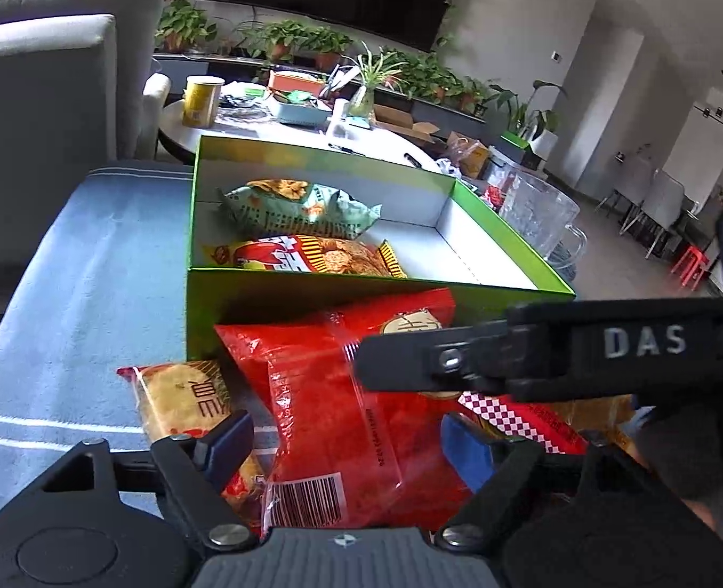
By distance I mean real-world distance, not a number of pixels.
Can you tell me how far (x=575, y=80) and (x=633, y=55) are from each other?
867 millimetres

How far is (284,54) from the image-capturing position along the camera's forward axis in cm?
198.7

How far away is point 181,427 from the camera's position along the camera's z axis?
0.15 meters

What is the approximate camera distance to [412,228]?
0.43 m

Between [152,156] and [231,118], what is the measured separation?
27.5 cm

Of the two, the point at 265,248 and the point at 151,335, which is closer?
the point at 151,335

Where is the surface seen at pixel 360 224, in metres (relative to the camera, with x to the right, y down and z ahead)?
(-0.001, -0.054, 0.307)

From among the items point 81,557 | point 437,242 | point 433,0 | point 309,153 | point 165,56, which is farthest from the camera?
point 433,0

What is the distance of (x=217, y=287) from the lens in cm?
17.4

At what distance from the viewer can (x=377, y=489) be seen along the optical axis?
0.13 m

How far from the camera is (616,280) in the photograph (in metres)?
2.44

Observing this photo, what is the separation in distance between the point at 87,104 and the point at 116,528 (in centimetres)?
46.6

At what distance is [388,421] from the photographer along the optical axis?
144 millimetres

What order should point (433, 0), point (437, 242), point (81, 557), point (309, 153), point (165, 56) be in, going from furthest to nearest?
point (433, 0) > point (165, 56) > point (437, 242) > point (309, 153) > point (81, 557)

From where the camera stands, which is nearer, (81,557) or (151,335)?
(81,557)

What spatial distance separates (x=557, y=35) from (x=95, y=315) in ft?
12.36

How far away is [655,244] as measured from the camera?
11.366 feet

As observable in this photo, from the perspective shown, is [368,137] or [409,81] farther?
[409,81]

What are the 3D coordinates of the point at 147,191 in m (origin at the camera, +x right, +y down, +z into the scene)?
(-0.202, -0.101, 0.335)

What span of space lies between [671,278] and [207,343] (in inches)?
184.37

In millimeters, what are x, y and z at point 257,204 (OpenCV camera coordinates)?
(-74, -65, 276)

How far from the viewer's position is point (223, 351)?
0.659 ft

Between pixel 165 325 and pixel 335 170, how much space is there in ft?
0.73
